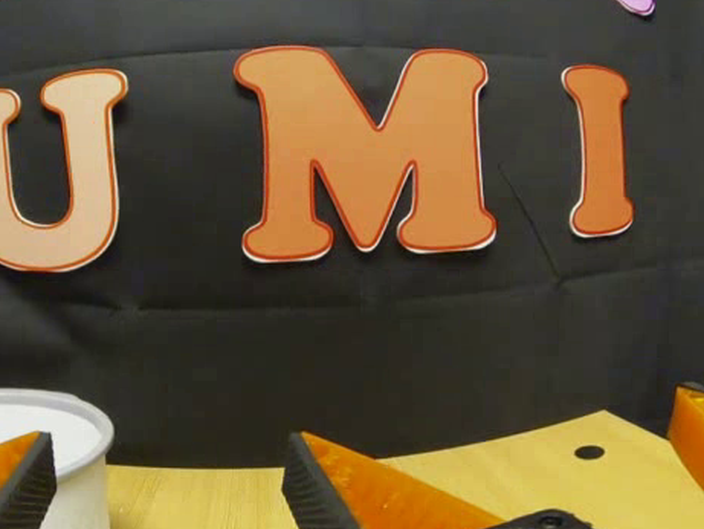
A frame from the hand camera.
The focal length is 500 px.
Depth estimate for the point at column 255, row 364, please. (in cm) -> 58.0 cm
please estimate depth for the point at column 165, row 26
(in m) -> 0.504 m
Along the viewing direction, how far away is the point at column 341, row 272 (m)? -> 0.591 m
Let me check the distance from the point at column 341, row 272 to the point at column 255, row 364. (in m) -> 0.162 m
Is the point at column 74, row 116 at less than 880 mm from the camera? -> yes
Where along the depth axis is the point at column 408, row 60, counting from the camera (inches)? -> 22.8 in
